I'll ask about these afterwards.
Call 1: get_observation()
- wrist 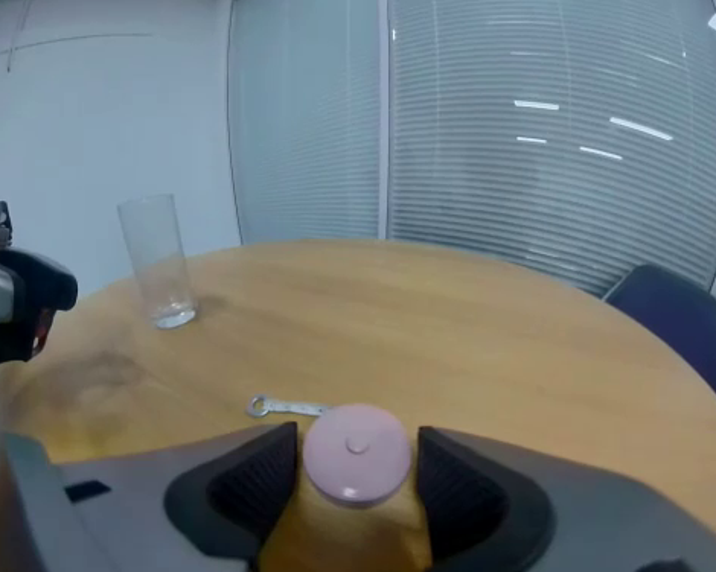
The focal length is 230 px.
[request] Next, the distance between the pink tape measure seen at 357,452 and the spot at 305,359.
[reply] Looks like 100 millimeters.
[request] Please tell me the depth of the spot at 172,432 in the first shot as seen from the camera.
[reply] I'd estimate 100 millimeters.
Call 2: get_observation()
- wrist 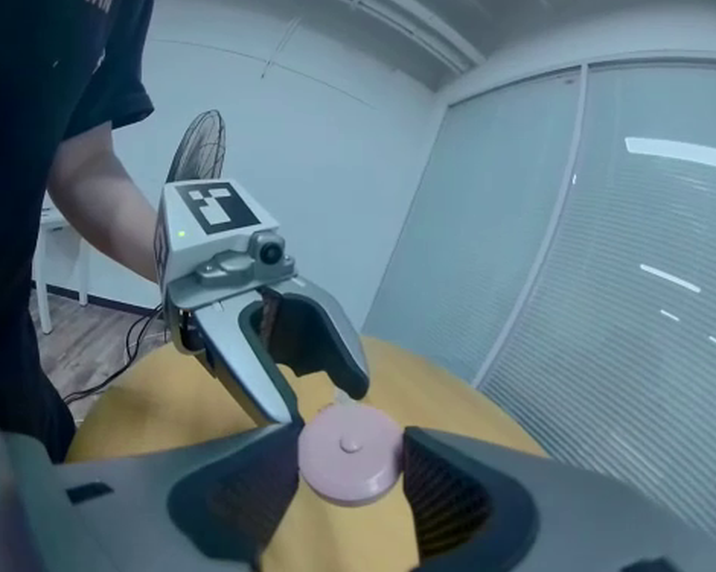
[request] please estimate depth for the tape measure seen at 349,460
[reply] Roughly 86 millimeters from the viewpoint.
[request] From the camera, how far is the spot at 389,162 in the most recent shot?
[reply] I'd say 1637 millimeters.
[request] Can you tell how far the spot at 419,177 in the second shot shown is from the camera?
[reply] Roughly 1712 millimeters.
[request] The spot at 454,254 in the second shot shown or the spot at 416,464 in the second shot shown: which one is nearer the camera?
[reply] Going with the spot at 416,464 in the second shot shown.
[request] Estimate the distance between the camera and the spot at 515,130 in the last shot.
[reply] 999 millimeters.
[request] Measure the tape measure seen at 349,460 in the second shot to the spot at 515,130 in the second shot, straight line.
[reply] Roughly 1572 millimeters.
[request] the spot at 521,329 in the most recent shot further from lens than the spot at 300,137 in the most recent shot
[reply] No.
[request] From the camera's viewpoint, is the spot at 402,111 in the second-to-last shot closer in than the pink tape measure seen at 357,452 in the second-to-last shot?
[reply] No.
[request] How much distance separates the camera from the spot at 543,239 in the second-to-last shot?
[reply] That's 557 millimeters.
